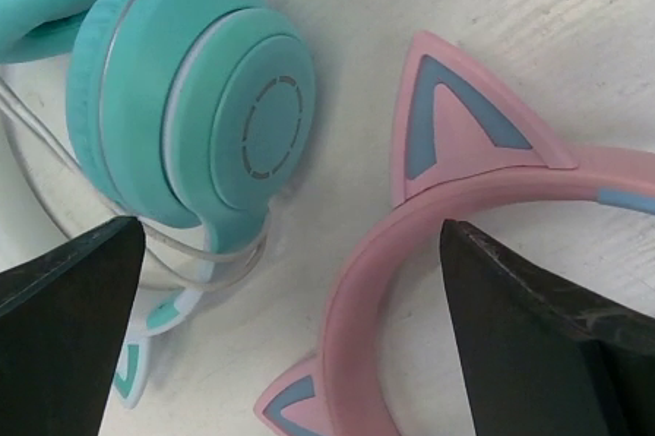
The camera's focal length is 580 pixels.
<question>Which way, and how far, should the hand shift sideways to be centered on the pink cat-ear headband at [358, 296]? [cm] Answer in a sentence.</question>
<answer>Lining my fingers up with the pink cat-ear headband at [358, 296] takes a sideways move of 2.2 cm to the right.</answer>
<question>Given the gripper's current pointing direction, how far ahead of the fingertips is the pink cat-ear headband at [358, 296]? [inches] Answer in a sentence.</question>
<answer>Depth-wise, along the approach, the pink cat-ear headband at [358, 296] lies in front of the fingers by 0.4 in.</answer>
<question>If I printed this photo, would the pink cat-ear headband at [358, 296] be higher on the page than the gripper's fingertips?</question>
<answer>No.</answer>
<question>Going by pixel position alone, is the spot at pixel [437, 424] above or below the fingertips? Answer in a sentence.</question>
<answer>The spot at pixel [437, 424] appears below the fingertips in the shot.</answer>
